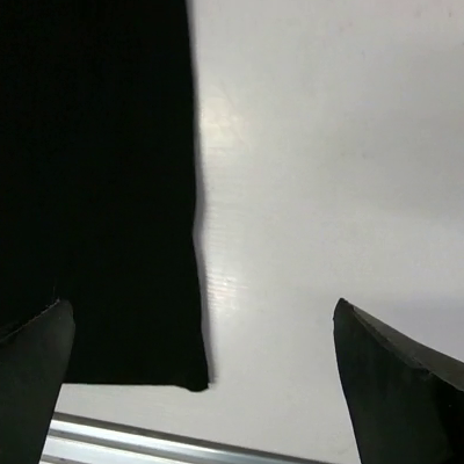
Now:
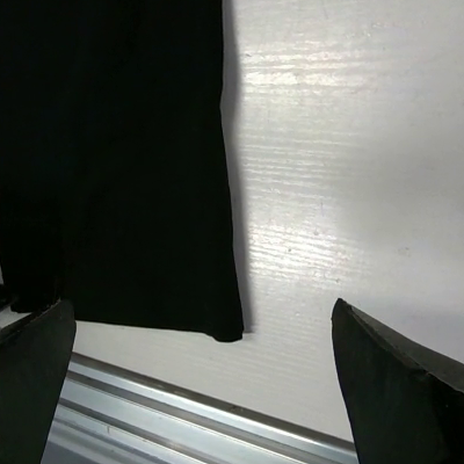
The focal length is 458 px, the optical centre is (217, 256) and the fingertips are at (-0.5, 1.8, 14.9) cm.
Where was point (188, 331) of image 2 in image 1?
[162, 384]
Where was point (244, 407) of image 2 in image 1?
[207, 440]
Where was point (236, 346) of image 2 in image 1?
[202, 394]
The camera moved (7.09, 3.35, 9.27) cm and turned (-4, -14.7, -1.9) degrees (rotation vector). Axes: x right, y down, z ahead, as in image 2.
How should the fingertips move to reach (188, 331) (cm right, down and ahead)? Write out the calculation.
Match in image 1: (162, 384)
Lens distortion: small
With the camera's turn undone = (162, 384) rotated by (4, 14.7, 1.9) degrees = (276, 350)
Parallax in x = 276 − 188 = 88 px
Pixels from centre = 276 − 217 = 59 px
Depth = (focal length × move right − pixels from centre × move ahead) ÷ parallax = (458 × 7.09 − 59 × 9.27) ÷ 88 = (3247.22 − 546.93) ÷ 88 = 2700.29 ÷ 88 = 30.7 cm
Right of the camera = (x − centre x) × depth ÷ focal length = (188 − 217) × 30.7 ÷ 458 = -1.9 cm
Down from the camera = (y − centre y) × depth ÷ focal length = (331 − 256) × 30.7 ÷ 458 = 5.0 cm
From the fingertips = (right, down, depth) − fingertips = (-1.9, 5.0, 30.7) − (-0.5, 1.8, 14.9) = (-1.4, 3.2, 15.8) cm
If I closed now, would that point be between the fingertips? no
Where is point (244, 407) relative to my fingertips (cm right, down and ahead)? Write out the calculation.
Match in image 1: (207, 440)
Lens distortion: small
With the camera's turn undone = (207, 440) rotated by (4, 14.7, 1.9) degrees = (320, 409)
Parallax in x = 320 − 244 = 76 px
Pixels from centre = 320 − 217 = 103 px
Depth = (focal length × move right − pixels from centre × move ahead) ÷ parallax = (458 × 7.09 − 103 × 9.27) ÷ 76 = (3247.22 − 954.81) ÷ 76 = 2292.41 ÷ 76 = 30.2 cm
Right of the camera = (x − centre x) × depth ÷ focal length = (244 − 217) × 30.2 ÷ 458 = 1.8 cm
Down from the camera = (y − centre y) × depth ÷ focal length = (407 − 256) × 30.2 ÷ 458 = 10.0 cm
From the fingertips = (right, down, depth) − fingertips = (1.8, 10.0, 30.2) − (-0.5, 1.8, 14.9) = (2.3, 8.2, 15.3) cm
If I closed now, would that point be between the fingertips? no
